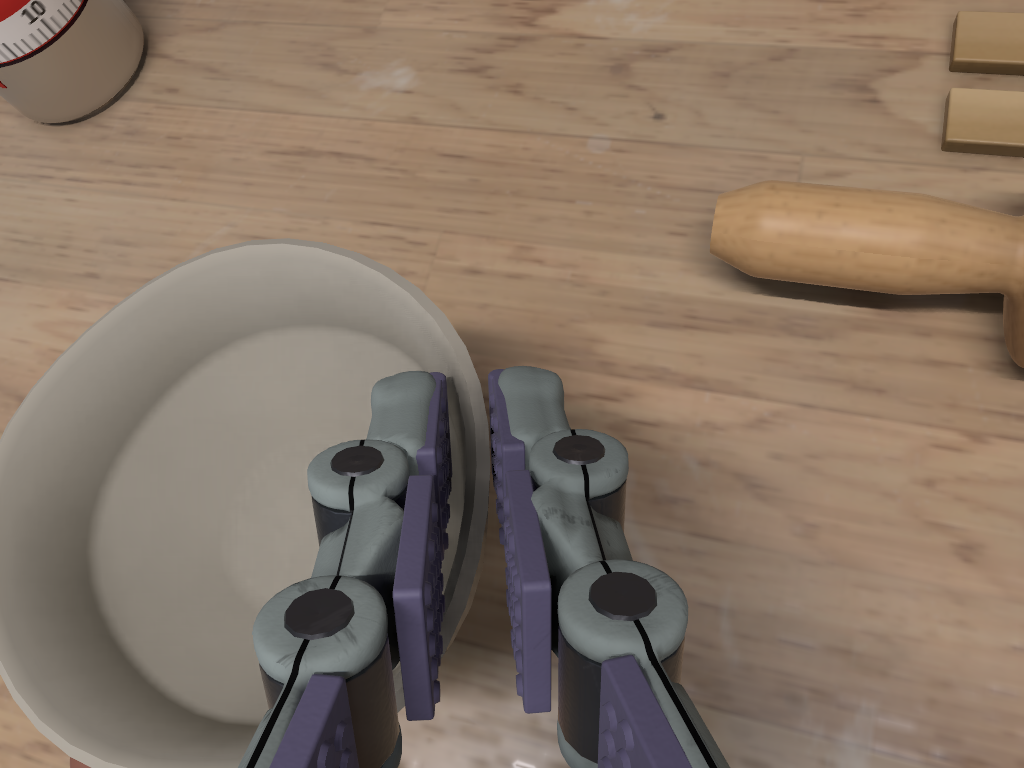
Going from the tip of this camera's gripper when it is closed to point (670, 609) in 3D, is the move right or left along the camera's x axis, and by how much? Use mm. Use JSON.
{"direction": "right", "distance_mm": 25}

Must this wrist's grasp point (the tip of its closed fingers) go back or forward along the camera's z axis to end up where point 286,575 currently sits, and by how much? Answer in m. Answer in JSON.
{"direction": "forward", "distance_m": 0.048}

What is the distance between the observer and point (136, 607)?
0.17m

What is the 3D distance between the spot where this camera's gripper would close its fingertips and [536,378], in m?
0.02

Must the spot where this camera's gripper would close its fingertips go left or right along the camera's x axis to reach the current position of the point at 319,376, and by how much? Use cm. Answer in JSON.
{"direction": "left", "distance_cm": 3.8}

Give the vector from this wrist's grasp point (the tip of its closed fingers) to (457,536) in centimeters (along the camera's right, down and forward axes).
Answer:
(-0.4, 1.6, 2.5)

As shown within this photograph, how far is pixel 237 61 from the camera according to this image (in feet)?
1.06

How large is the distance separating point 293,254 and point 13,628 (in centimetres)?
8.8

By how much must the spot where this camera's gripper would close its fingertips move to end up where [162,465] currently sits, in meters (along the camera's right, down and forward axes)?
(-0.074, 0.004, 0.049)

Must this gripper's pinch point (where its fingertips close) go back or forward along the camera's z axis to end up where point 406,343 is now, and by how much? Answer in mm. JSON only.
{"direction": "forward", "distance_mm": 34}

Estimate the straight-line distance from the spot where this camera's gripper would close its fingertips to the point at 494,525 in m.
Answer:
0.10

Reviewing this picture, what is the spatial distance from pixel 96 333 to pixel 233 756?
0.294 ft

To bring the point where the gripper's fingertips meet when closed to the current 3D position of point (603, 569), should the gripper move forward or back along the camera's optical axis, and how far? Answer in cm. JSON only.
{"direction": "back", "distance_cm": 4.1}

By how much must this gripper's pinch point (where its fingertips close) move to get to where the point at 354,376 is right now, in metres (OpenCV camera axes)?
(-0.029, -0.017, 0.049)

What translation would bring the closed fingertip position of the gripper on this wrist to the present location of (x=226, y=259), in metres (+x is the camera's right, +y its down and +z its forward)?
(-0.053, -0.041, 0.031)

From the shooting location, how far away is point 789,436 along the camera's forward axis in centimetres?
22.7

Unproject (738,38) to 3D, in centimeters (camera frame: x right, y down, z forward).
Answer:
(7.7, -11.8, 27.8)

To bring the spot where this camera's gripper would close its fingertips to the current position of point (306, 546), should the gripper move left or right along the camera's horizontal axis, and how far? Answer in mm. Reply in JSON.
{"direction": "left", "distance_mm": 41}

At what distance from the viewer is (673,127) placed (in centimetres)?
27.1

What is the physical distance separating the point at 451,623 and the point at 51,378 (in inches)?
3.92
